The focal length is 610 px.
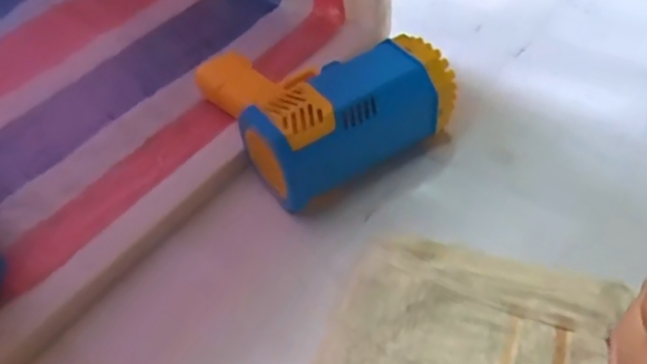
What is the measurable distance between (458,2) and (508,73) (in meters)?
0.119

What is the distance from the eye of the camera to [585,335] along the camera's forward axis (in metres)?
0.349

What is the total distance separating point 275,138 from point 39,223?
17.7 centimetres

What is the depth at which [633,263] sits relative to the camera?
16.40 inches

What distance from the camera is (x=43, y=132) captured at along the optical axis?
503mm

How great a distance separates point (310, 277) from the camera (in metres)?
0.414

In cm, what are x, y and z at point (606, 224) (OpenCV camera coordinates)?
(19.8, 3.0, 42.9)

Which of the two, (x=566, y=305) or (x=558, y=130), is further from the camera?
(x=558, y=130)

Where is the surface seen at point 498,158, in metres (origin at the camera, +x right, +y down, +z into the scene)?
(0.135, -0.018, 0.471)

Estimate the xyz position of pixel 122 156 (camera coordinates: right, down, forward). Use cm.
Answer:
(-15.4, -2.0, 46.8)

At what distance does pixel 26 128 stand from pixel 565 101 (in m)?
0.448

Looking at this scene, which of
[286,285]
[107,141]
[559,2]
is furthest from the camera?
[559,2]

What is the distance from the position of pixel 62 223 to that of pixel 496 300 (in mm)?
296

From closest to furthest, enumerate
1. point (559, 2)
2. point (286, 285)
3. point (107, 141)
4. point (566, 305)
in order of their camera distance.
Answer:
point (566, 305)
point (286, 285)
point (107, 141)
point (559, 2)

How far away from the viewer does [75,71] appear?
0.586 m

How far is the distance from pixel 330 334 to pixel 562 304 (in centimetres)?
13.9

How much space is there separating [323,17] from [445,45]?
0.450 feet

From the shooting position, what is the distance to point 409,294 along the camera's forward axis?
1.206 feet

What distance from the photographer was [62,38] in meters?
0.595

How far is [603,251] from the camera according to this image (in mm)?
426

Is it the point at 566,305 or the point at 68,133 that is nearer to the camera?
the point at 566,305

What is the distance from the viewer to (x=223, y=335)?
39.0 cm

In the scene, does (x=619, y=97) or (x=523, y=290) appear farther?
(x=619, y=97)
